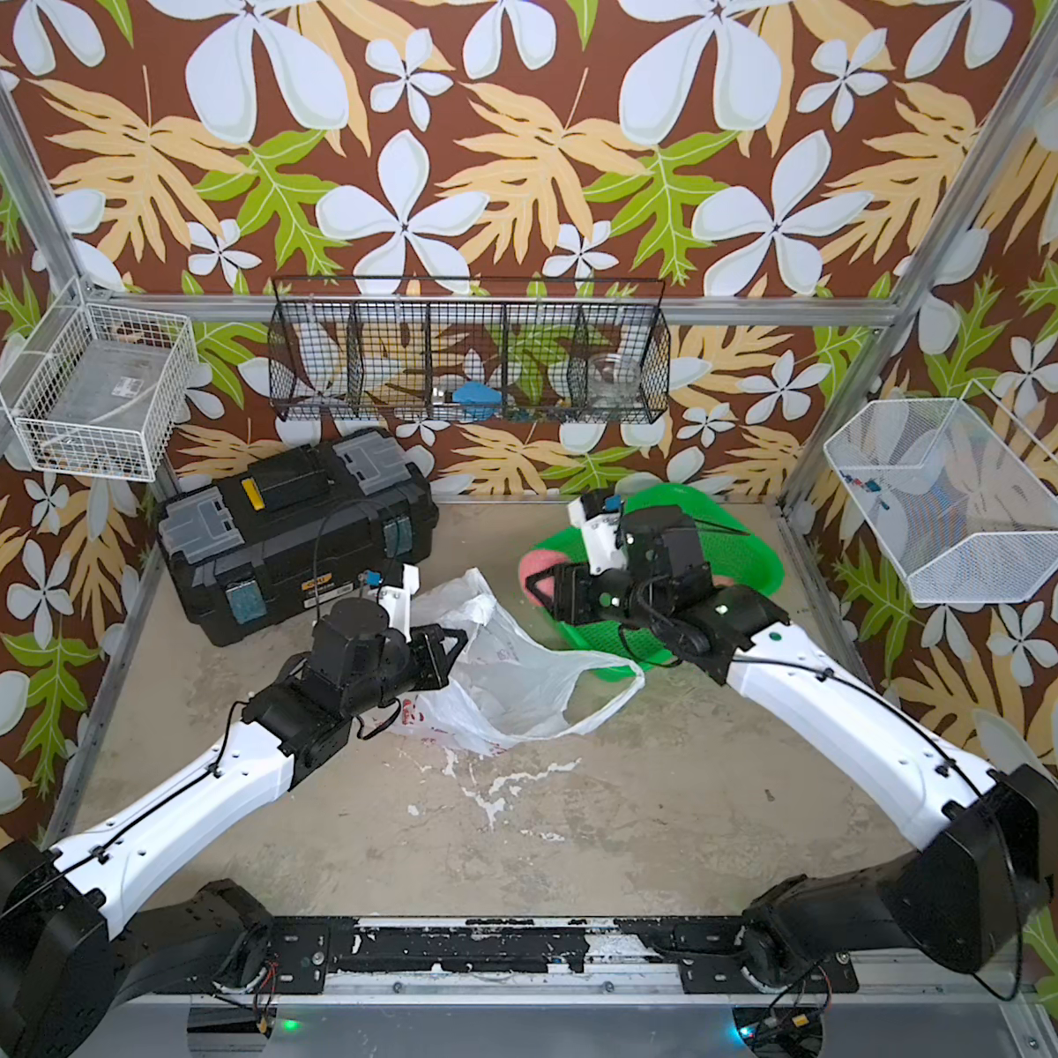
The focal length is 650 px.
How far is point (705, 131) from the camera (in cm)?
78.3
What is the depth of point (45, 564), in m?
0.88
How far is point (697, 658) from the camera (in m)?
0.56
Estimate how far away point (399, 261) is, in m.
0.91
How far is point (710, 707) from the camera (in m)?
0.97
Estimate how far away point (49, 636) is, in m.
0.89
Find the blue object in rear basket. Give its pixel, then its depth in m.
(478, 399), 0.961 m
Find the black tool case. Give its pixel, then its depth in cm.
(246, 555), 92.0 cm
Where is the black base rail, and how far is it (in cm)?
(702, 956), 75.7 cm
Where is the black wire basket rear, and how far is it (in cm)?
(372, 349), 99.9 cm
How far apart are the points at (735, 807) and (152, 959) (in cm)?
71.9
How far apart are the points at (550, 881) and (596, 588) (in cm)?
39.5
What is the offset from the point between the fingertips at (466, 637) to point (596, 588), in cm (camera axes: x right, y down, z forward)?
13.7, -6.3, -8.4
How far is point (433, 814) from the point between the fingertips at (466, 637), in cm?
26.5
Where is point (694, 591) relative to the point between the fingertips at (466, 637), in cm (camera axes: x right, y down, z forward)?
21.0, -6.3, -16.8
